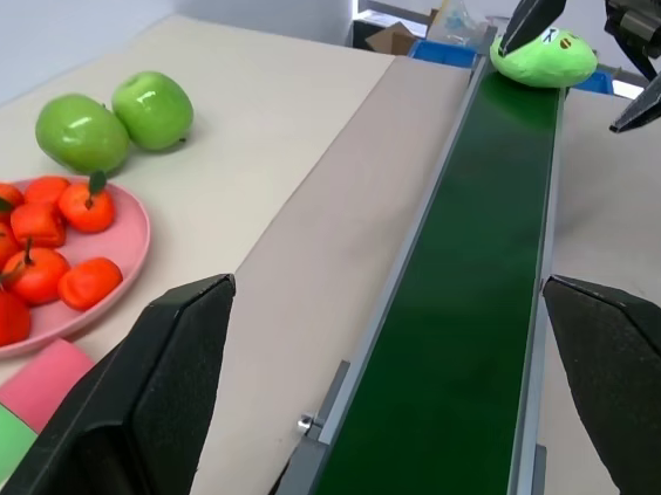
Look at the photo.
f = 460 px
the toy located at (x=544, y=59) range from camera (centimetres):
46.9
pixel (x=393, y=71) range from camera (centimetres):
65.4
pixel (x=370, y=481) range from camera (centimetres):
20.0
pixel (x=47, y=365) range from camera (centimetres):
27.9
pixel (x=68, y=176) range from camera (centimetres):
45.7
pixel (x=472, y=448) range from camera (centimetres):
20.9
